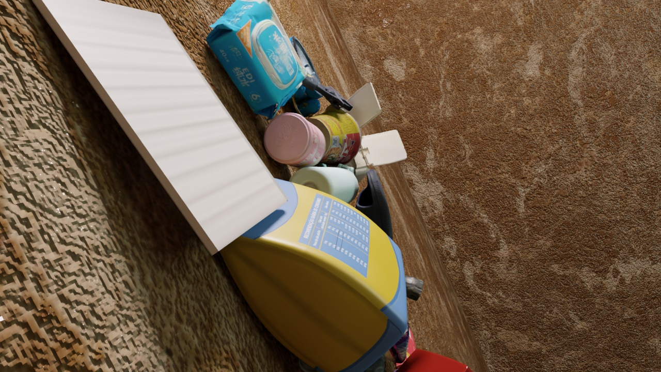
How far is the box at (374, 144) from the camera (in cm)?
88.0
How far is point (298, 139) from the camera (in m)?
0.614
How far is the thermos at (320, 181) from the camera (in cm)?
71.5
